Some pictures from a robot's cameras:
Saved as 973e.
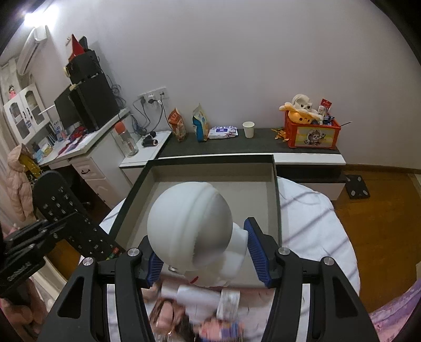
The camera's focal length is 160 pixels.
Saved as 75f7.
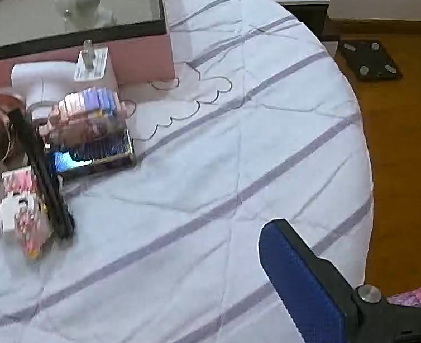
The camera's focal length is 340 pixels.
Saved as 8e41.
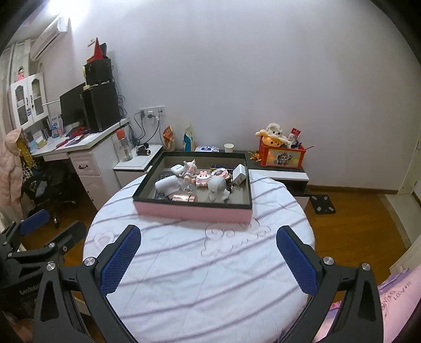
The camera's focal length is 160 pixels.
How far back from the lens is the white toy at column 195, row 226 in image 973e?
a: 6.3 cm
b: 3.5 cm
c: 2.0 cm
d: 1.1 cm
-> a
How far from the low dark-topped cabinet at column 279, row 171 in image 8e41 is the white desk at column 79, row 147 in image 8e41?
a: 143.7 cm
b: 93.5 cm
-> a
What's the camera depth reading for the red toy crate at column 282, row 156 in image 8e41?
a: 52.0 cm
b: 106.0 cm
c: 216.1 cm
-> b
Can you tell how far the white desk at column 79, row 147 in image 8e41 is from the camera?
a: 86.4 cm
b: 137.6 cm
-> a
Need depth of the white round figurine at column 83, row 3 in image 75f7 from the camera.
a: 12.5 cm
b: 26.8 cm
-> b
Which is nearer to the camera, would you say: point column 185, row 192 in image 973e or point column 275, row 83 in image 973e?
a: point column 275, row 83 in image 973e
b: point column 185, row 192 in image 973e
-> b
